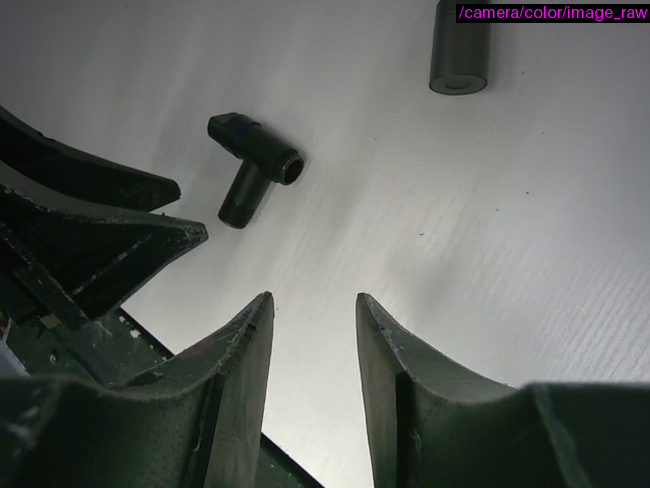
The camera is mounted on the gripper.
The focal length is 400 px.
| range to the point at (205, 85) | 28.1 cm. |
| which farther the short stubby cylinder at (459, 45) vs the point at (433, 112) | The point at (433, 112). |
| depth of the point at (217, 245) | 27.8 cm. |
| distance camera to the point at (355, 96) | 23.2 cm. |
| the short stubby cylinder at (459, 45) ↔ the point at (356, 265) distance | 12.4 cm. |
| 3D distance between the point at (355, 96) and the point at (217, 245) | 13.6 cm. |
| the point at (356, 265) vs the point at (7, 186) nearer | The point at (7, 186). |
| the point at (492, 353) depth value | 20.3 cm. |
